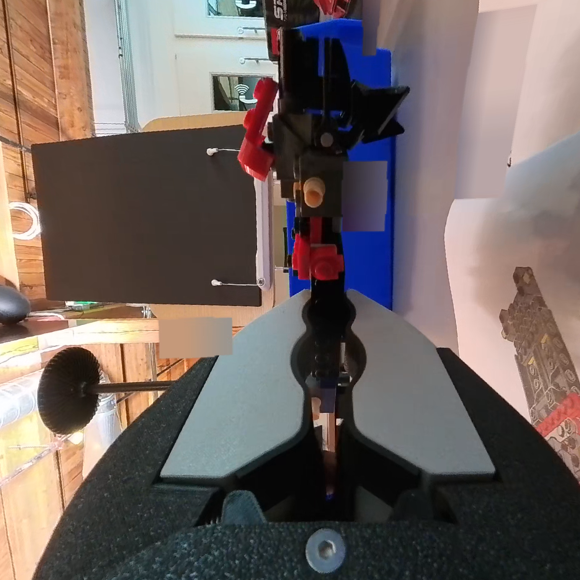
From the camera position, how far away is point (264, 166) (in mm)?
101

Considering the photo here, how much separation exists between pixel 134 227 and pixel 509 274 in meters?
0.627

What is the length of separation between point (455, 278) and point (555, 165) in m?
0.072

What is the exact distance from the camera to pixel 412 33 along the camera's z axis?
0.280m

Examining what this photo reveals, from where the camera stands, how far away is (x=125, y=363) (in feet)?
15.550

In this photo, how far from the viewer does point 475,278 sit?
0.150 meters

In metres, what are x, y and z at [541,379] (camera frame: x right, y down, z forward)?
(0.090, 0.032, 0.108)

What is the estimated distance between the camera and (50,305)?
146.87 inches

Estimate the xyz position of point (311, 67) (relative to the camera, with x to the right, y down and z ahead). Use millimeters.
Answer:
(7, -57, 93)

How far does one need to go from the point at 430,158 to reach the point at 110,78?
17.020 ft

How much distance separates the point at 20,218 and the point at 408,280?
3958mm

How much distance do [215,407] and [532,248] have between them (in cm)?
11.7

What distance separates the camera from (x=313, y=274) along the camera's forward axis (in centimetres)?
9.9

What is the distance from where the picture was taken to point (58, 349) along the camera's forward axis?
3191mm

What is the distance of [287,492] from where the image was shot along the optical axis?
7.2 centimetres

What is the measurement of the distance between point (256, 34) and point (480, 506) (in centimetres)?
560.9

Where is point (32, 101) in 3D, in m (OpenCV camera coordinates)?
(-2.474, -1.808, 3.796)

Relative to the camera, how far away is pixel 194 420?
76 millimetres
